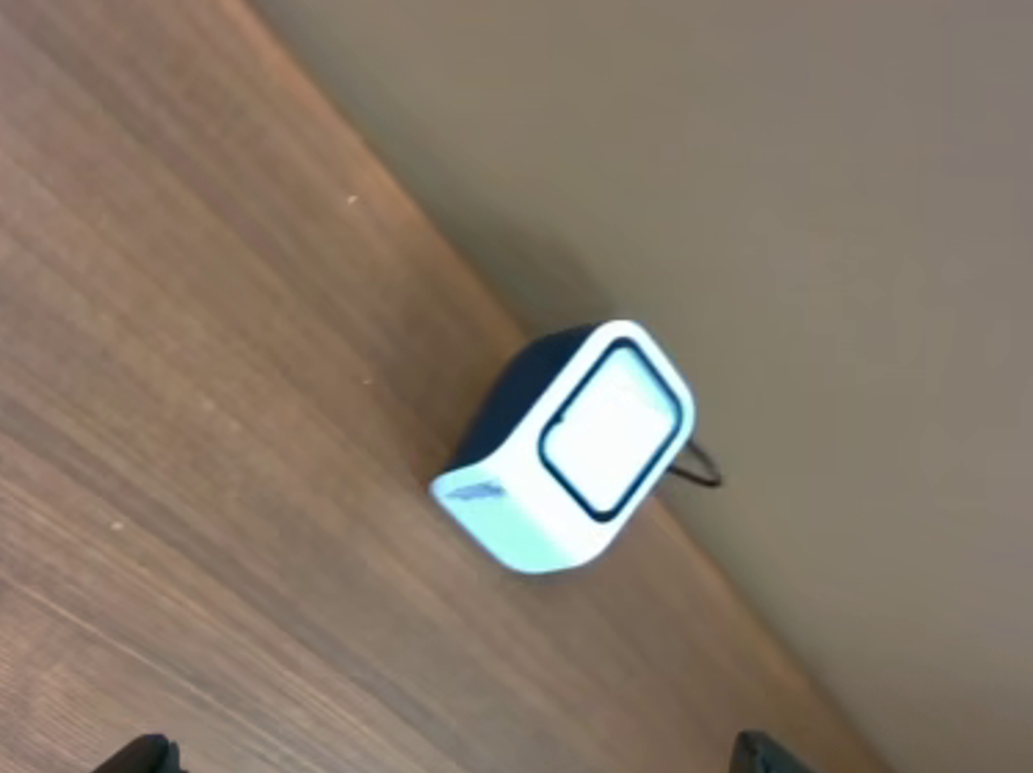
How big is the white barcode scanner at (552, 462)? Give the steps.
Actual size ~ 14.2 cm
Opposite edges: (487, 547), (649, 338)
Size in pixels = sqrt((649 - 487)**2 + (547 - 338)**2) = 264 px
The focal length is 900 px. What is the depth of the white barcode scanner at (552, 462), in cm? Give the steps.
Distance from the camera = focal length * actual size / size in pixels = 900 * 14.2 / 264 = 48.4 cm
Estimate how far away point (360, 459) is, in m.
0.457
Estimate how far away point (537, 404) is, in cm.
44.9
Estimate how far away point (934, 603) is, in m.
0.592
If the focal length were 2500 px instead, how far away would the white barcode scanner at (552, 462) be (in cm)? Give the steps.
Distance from the camera = focal length * actual size / size in pixels = 2500 * 14.2 / 264 = 134.5 cm
